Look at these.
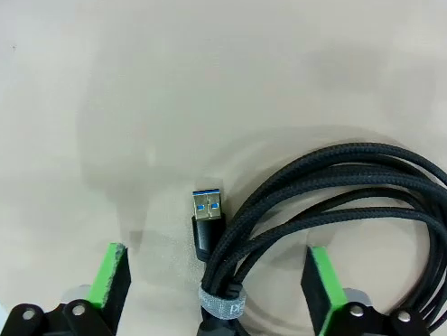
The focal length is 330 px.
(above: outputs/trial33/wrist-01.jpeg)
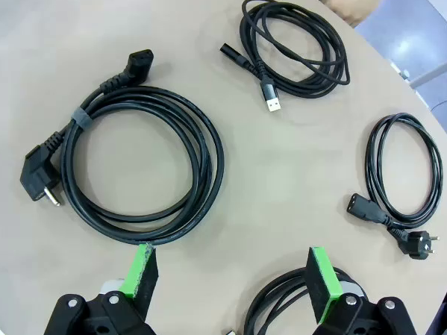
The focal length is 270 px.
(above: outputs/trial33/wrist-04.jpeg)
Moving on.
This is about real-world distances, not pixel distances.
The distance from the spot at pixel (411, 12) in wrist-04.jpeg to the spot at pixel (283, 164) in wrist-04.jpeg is 255.3 cm.
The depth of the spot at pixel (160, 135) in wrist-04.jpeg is 25.7 cm.
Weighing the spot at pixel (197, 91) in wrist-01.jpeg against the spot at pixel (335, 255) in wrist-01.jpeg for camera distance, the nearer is the spot at pixel (197, 91) in wrist-01.jpeg.
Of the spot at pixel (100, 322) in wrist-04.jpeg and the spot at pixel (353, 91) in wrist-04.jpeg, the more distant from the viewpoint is the spot at pixel (353, 91) in wrist-04.jpeg.
